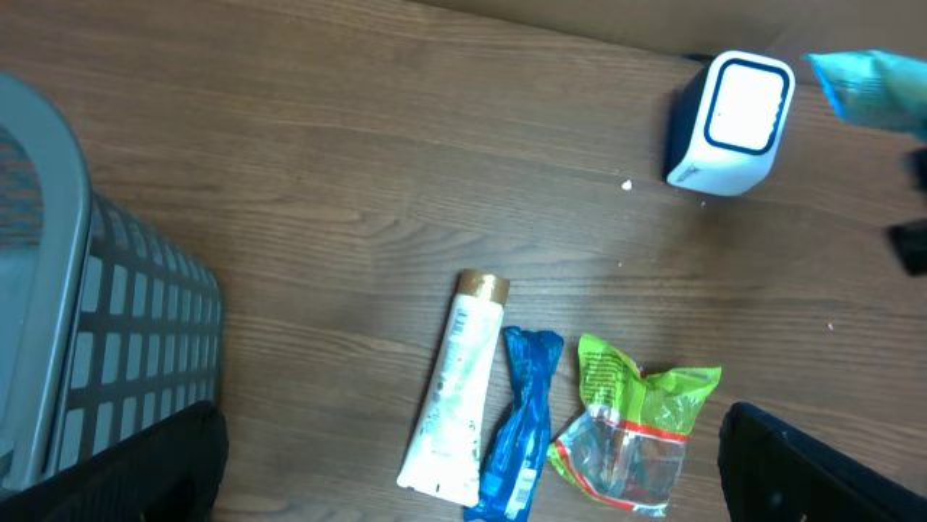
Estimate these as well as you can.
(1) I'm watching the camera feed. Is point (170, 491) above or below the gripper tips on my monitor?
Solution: below
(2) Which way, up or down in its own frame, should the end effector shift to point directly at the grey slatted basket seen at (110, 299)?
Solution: down
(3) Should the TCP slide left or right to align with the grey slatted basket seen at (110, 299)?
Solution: left
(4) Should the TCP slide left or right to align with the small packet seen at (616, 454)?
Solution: right
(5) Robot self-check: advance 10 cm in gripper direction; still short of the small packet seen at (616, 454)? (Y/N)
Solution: Y
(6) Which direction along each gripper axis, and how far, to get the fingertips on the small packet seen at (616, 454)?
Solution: 13.5 cm to the right, 26.7 cm down and 23.1 cm forward
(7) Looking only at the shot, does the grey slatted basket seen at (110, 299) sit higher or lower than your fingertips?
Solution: higher
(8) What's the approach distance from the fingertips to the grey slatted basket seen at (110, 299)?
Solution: 14.0 cm
